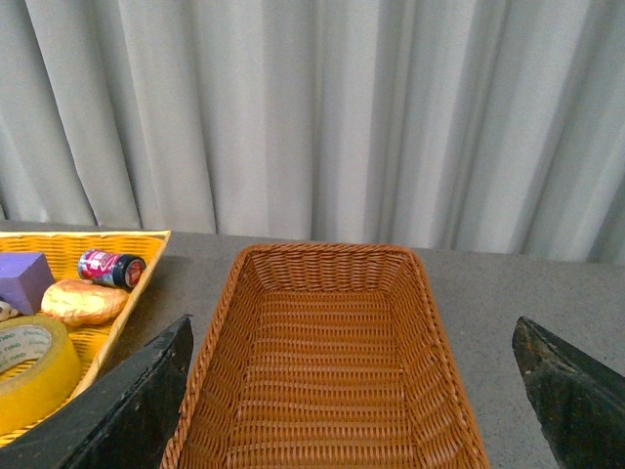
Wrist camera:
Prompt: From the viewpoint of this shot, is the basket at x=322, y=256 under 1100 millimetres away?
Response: Yep

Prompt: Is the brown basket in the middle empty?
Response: Yes, the brown basket is empty.

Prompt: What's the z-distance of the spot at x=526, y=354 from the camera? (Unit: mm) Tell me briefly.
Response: Approximately 93 millimetres.

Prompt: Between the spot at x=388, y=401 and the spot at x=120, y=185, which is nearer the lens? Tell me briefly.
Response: The spot at x=388, y=401 is nearer the lens.

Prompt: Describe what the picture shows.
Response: An empty brown basket sits on a dark grey surface between two dark gripper fingers, with a yellow basket of assorted items to the left and a pale curtain behind.

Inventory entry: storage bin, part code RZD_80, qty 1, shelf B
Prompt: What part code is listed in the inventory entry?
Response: Part code RZD_80

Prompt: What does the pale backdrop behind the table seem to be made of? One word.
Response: Fabric

